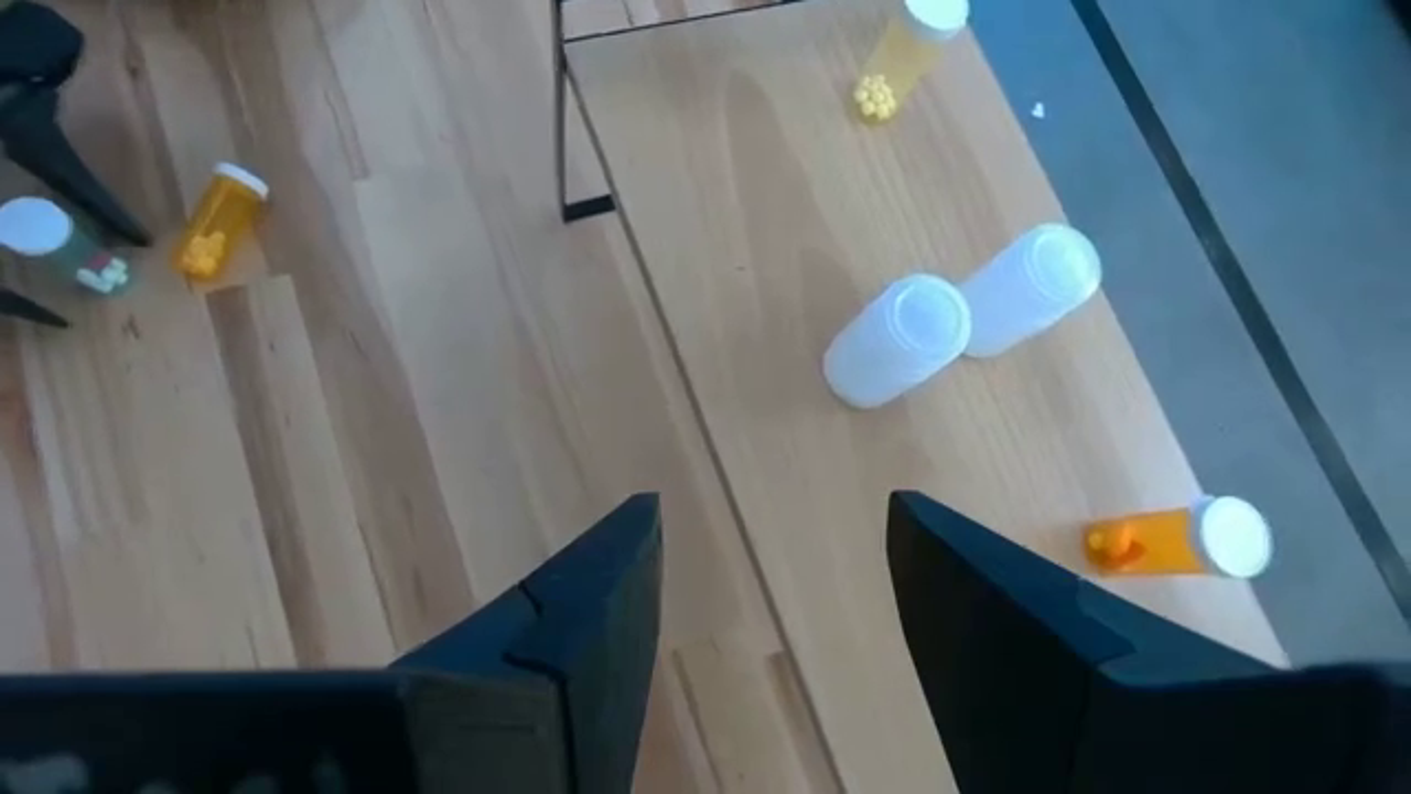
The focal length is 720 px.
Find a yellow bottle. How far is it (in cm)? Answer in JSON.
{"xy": [898, 76], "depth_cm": 29.9}
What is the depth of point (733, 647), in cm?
39.7
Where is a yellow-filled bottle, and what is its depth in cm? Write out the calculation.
Position in the image: (237, 190)
Edge pixels: (195, 279), (246, 171)
Apparent span = sqrt((246 - 195)^2 + (279 - 171)^2) = 119 px
Actual span ≈ 6.4 cm
Distance from the camera = focal length * actual span / apparent span = 720 * 6.4 / 119 = 38.7 cm
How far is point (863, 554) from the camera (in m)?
0.272
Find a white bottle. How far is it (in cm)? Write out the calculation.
Position in the image: (909, 331)
Edge pixels: (865, 307), (926, 376)
Apparent span = sqrt((926 - 865)^2 + (376 - 307)^2) = 92 px
Actual span ≈ 3.1 cm
Distance from the camera = focal length * actual span / apparent span = 720 * 3.1 / 92 = 24.3 cm
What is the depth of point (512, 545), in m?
0.386
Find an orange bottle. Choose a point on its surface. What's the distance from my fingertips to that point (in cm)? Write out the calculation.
Where the fingertips would meet: pixel (788, 520), depth ≈ 10.9 cm
Orange bottle: pixel (1202, 539), depth ≈ 23.2 cm
Ahead = object depth - fingertip depth = 23.2 - 10.9 = 12.3 cm
Right of the fingertips ≈ 14.8 cm
Down from the fingertips ≈ 2.8 cm
Straight-line distance = sqrt(ahead^2 + right^2 + down^2) = sqrt(12.3^2 + 14.8^2 + 2.8^2) = 19.4 cm
